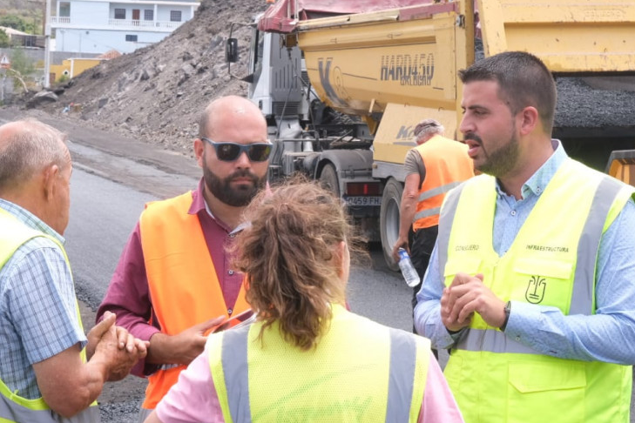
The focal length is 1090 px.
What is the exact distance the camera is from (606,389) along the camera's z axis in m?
2.92

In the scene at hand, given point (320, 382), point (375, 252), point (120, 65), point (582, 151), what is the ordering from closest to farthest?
point (320, 382), point (582, 151), point (375, 252), point (120, 65)

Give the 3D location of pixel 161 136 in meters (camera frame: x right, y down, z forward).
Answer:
(-4.46, -2.16, 30.95)

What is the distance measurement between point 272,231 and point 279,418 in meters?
0.37

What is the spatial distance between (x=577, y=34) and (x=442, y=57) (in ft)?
4.98

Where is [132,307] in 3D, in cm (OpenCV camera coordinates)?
(-55, 28, 321)

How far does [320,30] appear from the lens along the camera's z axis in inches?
525

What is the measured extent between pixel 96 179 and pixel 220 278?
17.3m

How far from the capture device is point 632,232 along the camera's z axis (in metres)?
2.89

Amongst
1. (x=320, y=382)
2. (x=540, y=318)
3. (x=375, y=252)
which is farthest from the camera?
(x=375, y=252)

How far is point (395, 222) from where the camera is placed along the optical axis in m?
11.6

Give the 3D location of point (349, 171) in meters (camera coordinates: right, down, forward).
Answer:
(0.37, -0.46, 12.38)

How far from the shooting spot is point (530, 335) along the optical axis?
280 cm

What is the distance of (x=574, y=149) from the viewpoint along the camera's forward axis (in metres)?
9.66

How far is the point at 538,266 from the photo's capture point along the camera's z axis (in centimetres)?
291

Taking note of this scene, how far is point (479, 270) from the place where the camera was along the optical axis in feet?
9.94

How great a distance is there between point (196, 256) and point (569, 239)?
1.03 meters

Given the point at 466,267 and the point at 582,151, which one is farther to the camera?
the point at 582,151

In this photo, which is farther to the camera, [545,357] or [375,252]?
[375,252]

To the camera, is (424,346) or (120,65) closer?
(424,346)

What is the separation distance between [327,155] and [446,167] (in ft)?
15.9

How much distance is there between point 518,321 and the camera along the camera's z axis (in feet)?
9.21

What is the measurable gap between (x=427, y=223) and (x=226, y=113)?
5.03 m
